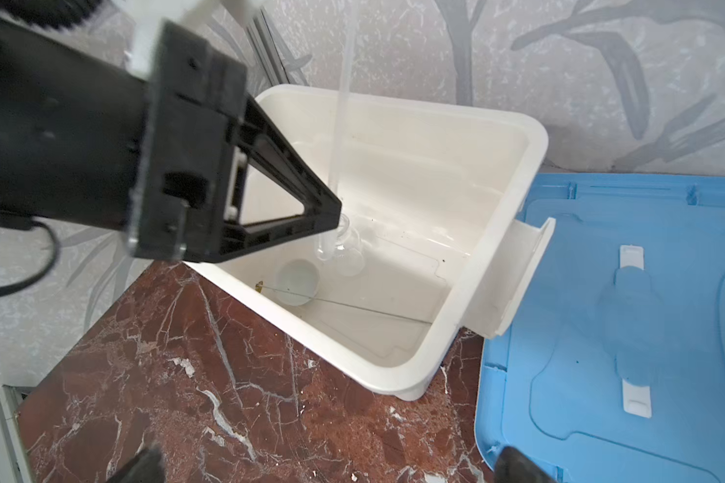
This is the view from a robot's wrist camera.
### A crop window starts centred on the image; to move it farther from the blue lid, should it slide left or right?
left

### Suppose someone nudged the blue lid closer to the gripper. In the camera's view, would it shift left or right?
left

